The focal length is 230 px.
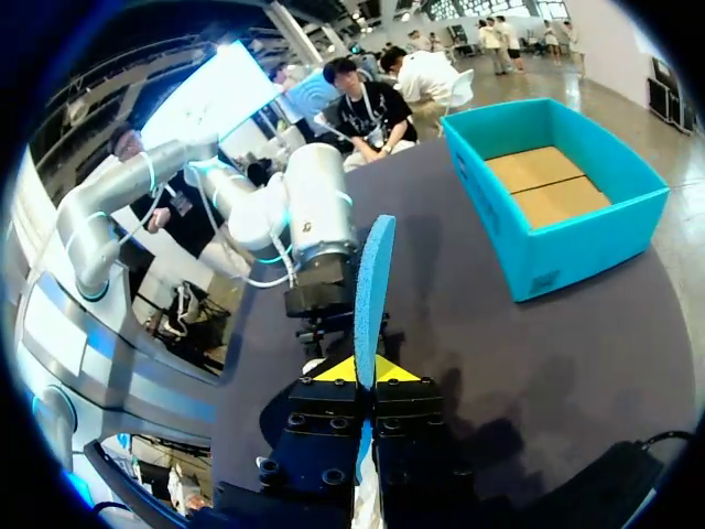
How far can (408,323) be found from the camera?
0.340 m

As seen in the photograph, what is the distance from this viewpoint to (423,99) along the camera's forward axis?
1546mm

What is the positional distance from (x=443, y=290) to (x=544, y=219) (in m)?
0.229

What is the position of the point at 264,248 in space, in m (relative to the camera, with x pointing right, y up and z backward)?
(-0.166, 0.036, -0.347)

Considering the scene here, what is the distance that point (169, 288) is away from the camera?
1901 millimetres

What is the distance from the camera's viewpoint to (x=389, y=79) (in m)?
2.071

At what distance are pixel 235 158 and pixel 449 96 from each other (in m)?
3.037

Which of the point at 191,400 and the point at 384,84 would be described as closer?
the point at 191,400

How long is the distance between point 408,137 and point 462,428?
1.487 metres

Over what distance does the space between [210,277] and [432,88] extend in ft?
10.635

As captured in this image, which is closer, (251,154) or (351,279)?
(351,279)

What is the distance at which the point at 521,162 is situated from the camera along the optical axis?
40.4 cm

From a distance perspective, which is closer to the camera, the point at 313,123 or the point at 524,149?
the point at 524,149

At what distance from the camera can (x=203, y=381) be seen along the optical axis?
0.650 m

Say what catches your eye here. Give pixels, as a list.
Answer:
- insole (371, 287)

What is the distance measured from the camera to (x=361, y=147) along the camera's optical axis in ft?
4.363

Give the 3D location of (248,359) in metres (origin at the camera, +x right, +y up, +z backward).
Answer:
(-0.271, -0.201, -0.447)

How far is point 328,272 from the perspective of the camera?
0.279 metres
